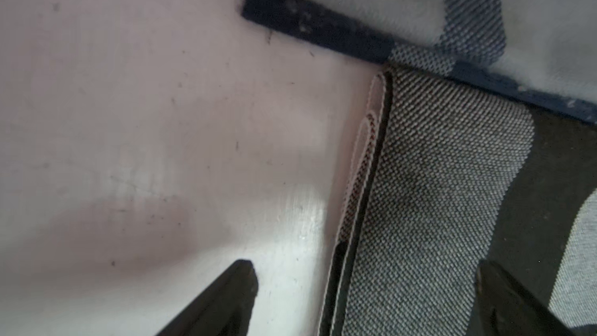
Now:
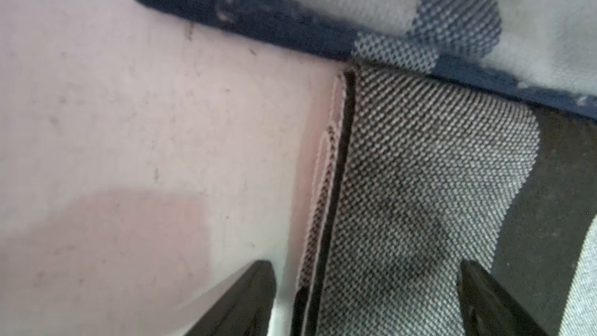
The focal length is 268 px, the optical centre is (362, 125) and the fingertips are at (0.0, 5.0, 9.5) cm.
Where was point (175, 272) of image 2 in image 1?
[244, 224]
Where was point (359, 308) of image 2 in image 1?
[385, 260]
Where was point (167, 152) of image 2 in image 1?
[246, 128]
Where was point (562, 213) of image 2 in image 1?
[552, 198]
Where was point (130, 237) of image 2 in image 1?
[215, 193]
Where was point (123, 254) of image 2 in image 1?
[209, 205]
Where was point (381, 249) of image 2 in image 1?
[404, 214]
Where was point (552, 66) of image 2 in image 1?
[546, 74]
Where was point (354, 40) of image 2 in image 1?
[391, 48]
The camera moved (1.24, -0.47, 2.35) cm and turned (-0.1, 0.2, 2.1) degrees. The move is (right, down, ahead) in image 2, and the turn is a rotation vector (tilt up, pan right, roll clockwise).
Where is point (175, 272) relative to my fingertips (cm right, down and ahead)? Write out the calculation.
In image 1: (244, 224)
Lens distortion: small
Without the rotation = (244, 224) rotated by (0.1, -0.2, -2.1) degrees = (247, 228)
Shift in x = 247 - 175 = 72 px
Pixels from centre = 247 - 362 = -115 px
Depth = (focal length × move right - pixels from centre × move ahead) / shift = (268 × 1.24 - (-115) × 2.35) / 72 = (332.32 - (-270.25)) / 72 = 602.57 / 72 = 8.4 cm
Right of the camera ≈ -5.9 cm
Down from the camera ≈ 4.3 cm
Offset = (right, down, depth) - fingertips = (-5.9, 4.3, 8.4) - (0.0, 5.0, 9.5) = (-5.9, -0.7, -1.1) cm
Between the fingers? no
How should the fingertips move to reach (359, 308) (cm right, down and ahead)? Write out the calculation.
In image 1: (385, 260)
Lens distortion: small
Without the rotation = (385, 260) rotated by (0.1, -0.2, -2.1) degrees = (389, 258)
Shift in y = 258 - 308 = -50 px
Pixels from centre = 258 - 125 = 133 px
Depth = (focal length × move down - pixels from centre × move ahead) / shift = (268 × (-0.47) - 133 × 2.35) / (-50) = (-125.96 - 312.55) / (-50) = -438.51 / (-50) = 8.8 cm
Right of the camera ≈ -0.1 cm
Down from the camera ≈ 5.6 cm
Offset = (right, down, depth) - fingertips = (-0.1, 5.6, 8.8) - (0.0, 5.0, 9.5) = (-0.1, 0.6, -0.7) cm
Between the fingers? yes
